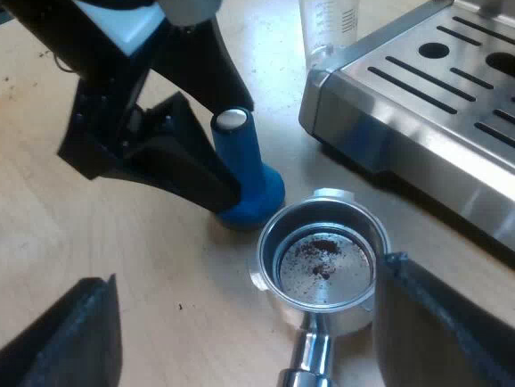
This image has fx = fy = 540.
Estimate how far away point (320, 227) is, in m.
0.27
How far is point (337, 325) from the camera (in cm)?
23.7
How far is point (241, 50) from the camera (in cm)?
49.1
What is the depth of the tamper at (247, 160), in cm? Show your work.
Real size ≈ 7.5 cm
Edges: (244, 108), (253, 228)
Apparent size = sqrt((253 - 244)^2 + (228 - 108)^2) = 120 px
Depth = focal length * real size / apparent size = 540 * 7.5 / 120 = 33.8 cm
